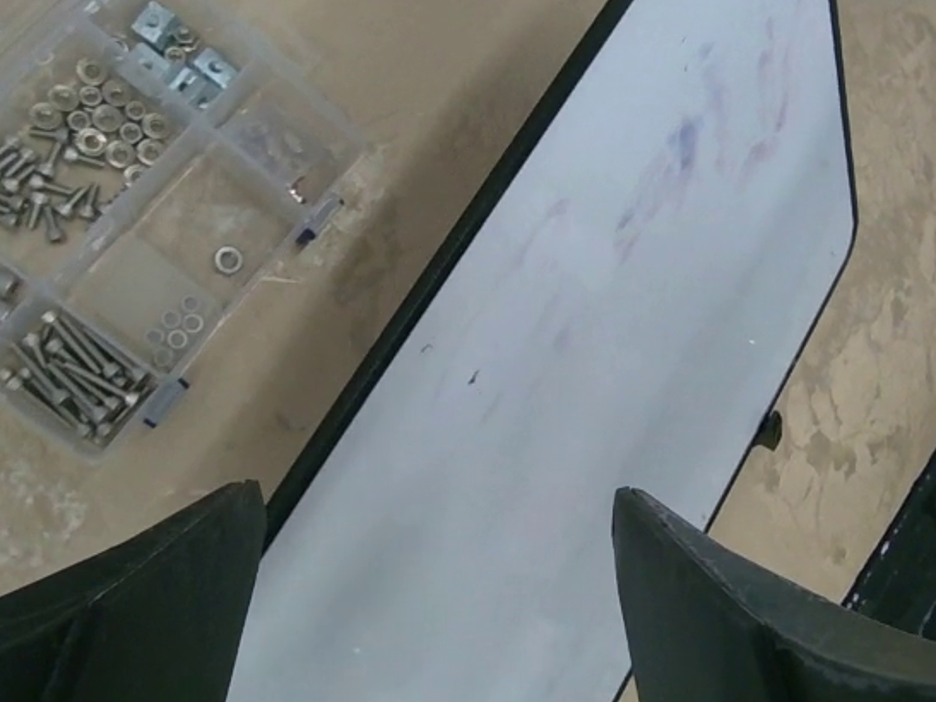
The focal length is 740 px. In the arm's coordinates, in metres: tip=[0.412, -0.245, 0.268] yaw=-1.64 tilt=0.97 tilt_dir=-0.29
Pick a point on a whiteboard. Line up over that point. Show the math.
Whiteboard: at (580, 382)
Spot straight below the gripper: (368, 484)
Gap right in the picture ≈ 0.089 m
Gap up in the picture ≈ 0.036 m
Picture right, in the arm's axes = (cos(yaw), sin(yaw)) = (cos(-1.64), sin(-1.64)) = (-0.069, -0.998)
Picture up, in the arm's axes = (-sin(yaw), cos(yaw)) = (0.998, -0.069)
Move = gap right * picture right + gap up * picture up = 0.089 * (-0.069, -0.998) + 0.036 * (0.998, -0.069) = (0.030, -0.091) m
Goal = tip + move = (0.412, -0.245) + (0.030, -0.091) = (0.442, -0.336) m
Length of the move = sqrt(0.030^2 + (-0.091)^2) = 0.096 m
Lined up to begin with (within 0.02 m)? 0.096 >= 0.02, so no
